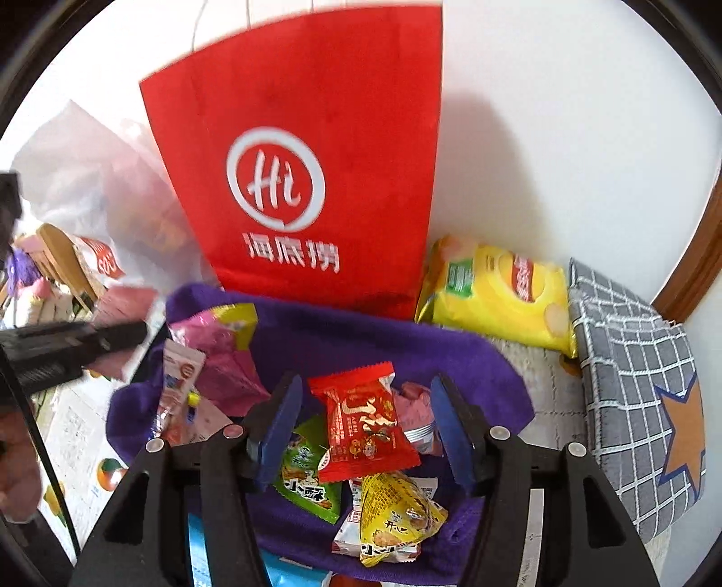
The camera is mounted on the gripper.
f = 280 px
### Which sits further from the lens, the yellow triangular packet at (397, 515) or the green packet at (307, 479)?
the green packet

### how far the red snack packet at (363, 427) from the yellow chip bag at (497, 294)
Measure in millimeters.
185 mm

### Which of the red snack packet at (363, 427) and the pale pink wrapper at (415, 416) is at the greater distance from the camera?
the pale pink wrapper

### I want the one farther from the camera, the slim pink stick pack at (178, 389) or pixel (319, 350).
pixel (319, 350)

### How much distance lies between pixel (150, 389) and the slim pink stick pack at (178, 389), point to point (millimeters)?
84 mm

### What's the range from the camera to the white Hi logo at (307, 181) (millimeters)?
169 mm

